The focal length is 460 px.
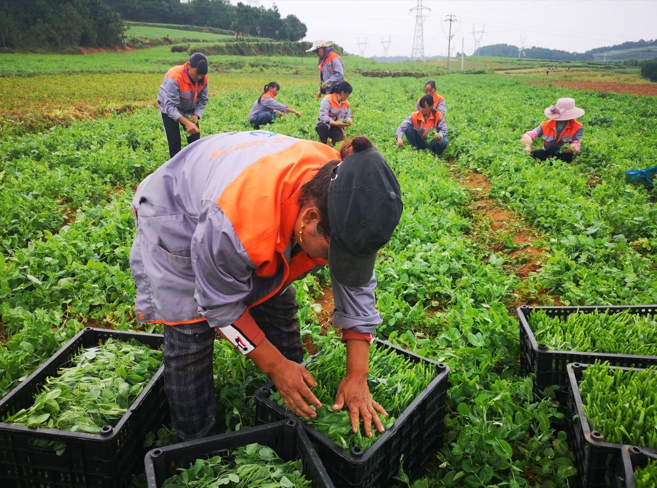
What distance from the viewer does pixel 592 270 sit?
12.3 feet

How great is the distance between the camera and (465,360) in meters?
2.77

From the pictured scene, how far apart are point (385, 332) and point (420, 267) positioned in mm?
861

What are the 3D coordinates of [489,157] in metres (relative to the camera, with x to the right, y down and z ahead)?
(2.87, -1.54, 8.22)

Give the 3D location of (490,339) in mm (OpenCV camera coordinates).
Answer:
(1034, 612, 2951)

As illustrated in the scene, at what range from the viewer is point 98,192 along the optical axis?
239 inches

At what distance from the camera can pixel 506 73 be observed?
48719 mm

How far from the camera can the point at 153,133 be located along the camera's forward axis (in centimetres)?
987

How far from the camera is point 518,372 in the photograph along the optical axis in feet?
9.37

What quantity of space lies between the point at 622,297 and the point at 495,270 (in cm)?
99

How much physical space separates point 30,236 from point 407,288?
3.69 metres

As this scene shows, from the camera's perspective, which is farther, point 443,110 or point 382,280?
point 443,110

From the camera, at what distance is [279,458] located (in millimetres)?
1847

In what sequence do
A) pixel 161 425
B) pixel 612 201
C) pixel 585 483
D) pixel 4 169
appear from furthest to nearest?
pixel 4 169
pixel 612 201
pixel 161 425
pixel 585 483

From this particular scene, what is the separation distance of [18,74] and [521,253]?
76.7ft

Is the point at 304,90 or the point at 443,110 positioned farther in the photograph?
the point at 304,90

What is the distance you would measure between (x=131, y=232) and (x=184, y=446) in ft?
11.1

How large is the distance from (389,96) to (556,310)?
1914cm

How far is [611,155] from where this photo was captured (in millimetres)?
8383

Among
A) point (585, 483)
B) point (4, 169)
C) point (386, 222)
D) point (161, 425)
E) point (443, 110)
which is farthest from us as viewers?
point (443, 110)

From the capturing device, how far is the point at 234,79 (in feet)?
105

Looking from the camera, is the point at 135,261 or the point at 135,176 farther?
the point at 135,176

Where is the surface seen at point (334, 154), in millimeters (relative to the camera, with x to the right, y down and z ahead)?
(27, -390, 2016)
